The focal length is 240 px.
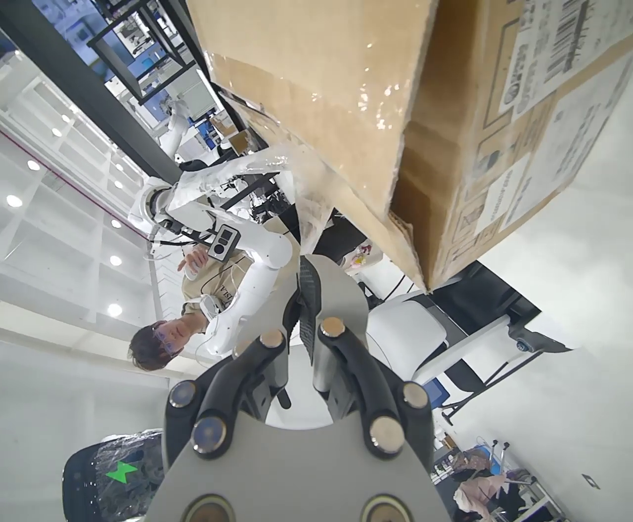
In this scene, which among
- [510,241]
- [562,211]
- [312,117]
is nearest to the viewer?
[312,117]

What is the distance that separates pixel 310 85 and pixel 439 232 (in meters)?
0.097

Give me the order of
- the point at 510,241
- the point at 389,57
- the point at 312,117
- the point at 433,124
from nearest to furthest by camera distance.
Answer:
the point at 389,57 < the point at 433,124 < the point at 312,117 < the point at 510,241

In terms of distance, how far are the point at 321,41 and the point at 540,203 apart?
201 millimetres

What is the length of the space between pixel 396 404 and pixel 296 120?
0.461 ft

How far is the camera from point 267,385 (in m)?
0.078

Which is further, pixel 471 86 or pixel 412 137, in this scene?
pixel 412 137

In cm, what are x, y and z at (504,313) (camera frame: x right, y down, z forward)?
(58.8, 16.5, 68.8)

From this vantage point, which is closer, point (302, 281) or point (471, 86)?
point (471, 86)

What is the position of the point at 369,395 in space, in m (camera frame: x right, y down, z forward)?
(0.016, 0.037, 0.063)

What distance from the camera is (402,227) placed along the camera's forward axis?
4.22 inches

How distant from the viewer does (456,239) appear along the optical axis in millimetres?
138

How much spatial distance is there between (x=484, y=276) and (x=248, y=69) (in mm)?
780

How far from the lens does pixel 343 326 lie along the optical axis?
0.081m

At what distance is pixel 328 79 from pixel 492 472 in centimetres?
399.6

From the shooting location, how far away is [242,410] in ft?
0.212

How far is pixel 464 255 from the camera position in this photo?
0.544 feet

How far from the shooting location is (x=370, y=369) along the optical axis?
2.75 inches

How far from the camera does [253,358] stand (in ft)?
0.246

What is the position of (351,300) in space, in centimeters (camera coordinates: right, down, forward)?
(1.6, 1.7, 9.3)

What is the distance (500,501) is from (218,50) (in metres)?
3.936

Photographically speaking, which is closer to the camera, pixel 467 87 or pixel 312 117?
pixel 467 87

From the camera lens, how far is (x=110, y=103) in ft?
2.060
